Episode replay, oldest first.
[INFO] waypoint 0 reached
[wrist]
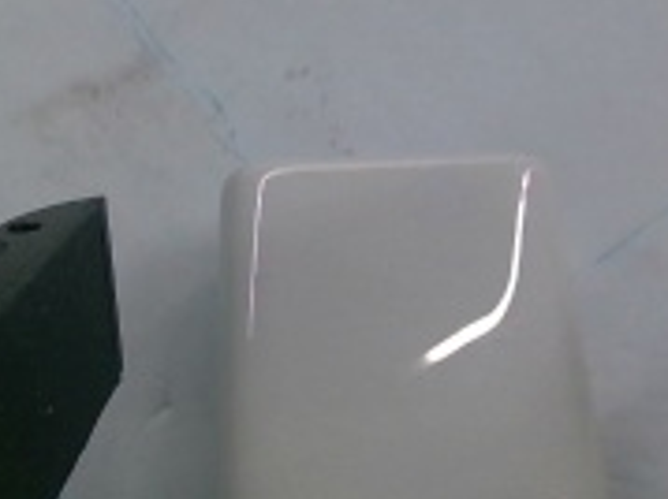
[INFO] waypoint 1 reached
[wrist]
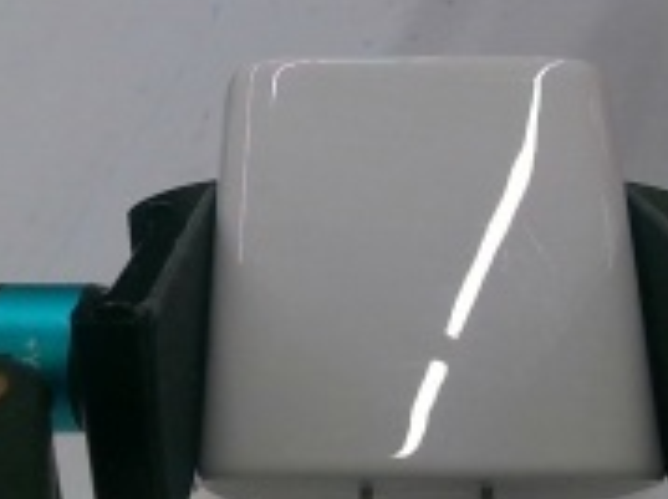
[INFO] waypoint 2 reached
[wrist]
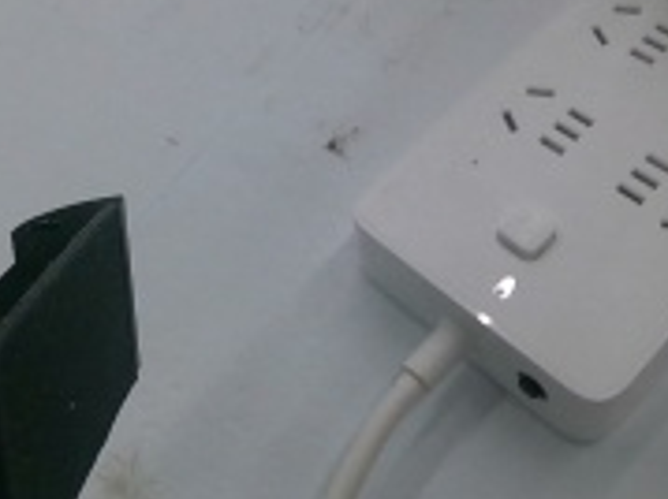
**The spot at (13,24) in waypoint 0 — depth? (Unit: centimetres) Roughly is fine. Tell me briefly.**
Depth: 15 centimetres.

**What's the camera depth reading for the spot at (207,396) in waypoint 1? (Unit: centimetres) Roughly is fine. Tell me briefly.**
Roughly 9 centimetres.

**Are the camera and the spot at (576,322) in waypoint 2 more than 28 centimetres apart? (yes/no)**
no

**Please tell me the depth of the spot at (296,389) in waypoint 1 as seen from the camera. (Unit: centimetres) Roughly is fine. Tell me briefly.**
Estimated at 9 centimetres.

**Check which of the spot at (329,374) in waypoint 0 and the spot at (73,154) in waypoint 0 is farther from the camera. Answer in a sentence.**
I think the spot at (73,154) in waypoint 0.

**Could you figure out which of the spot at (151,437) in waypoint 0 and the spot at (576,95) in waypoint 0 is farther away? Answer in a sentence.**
The spot at (576,95) in waypoint 0 is deeper.

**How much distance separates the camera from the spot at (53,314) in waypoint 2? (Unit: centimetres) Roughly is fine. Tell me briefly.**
Roughly 8 centimetres from the viewpoint.

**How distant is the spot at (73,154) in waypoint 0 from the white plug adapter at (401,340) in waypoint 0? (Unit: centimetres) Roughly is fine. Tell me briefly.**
About 7 centimetres.

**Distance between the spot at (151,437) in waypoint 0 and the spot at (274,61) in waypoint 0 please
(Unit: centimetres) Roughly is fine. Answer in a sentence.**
I'd say 7 centimetres.

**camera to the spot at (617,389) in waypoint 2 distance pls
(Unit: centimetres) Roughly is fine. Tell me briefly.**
Roughly 18 centimetres.

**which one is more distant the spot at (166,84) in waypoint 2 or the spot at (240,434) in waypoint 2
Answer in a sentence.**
The spot at (166,84) in waypoint 2 is the more distant one.

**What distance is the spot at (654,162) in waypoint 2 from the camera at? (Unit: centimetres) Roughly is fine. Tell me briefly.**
Somewhere near 21 centimetres.

